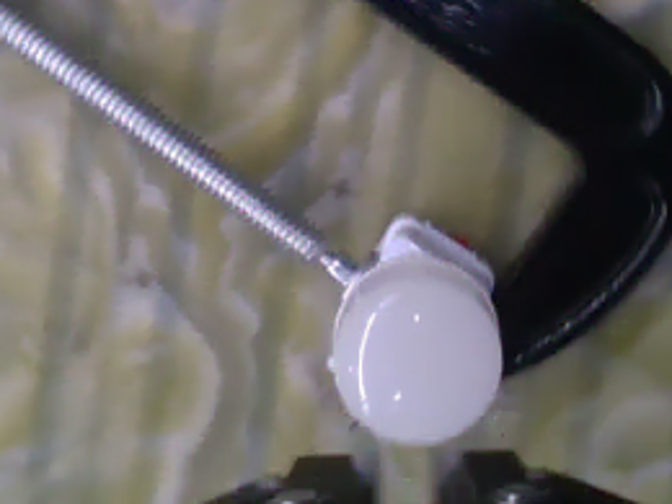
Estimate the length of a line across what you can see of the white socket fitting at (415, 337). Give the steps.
True span ≈ 5.0 cm
Edge pixels: (341, 301), (498, 379)
Span in pixels = √((498 − 341)² + (379 − 301)²) = 175 px
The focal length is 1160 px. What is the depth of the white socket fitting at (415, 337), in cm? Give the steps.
Depth = focal length × true span ÷ span in pixels = 1160 × 5.0 ÷ 175 = 33.1 cm
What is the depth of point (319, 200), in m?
0.429
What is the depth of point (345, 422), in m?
0.436
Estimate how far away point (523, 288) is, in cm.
41.3
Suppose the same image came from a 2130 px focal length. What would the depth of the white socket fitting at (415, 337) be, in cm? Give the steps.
Depth = focal length × true span ÷ span in pixels = 2130 × 5.0 ÷ 175 = 60.9 cm
